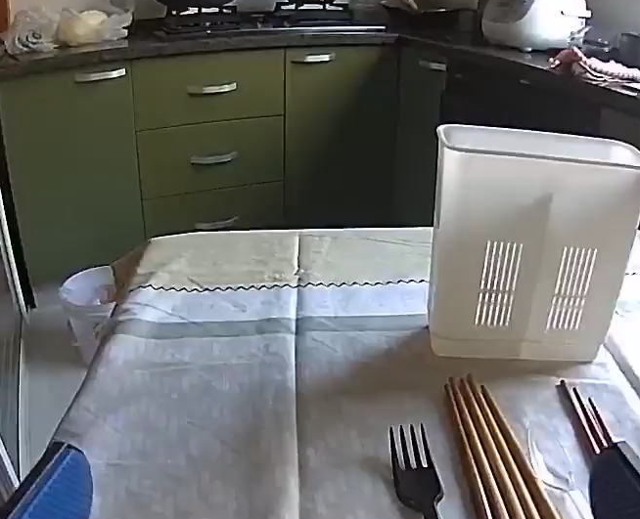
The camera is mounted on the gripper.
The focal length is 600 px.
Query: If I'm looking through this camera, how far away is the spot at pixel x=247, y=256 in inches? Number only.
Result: 22.8
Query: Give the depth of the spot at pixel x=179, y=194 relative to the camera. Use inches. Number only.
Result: 73.6
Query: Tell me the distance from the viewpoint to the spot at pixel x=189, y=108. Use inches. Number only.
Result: 69.0
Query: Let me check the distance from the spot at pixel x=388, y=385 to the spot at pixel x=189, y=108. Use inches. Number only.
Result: 59.7
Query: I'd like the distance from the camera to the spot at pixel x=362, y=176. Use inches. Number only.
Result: 82.3
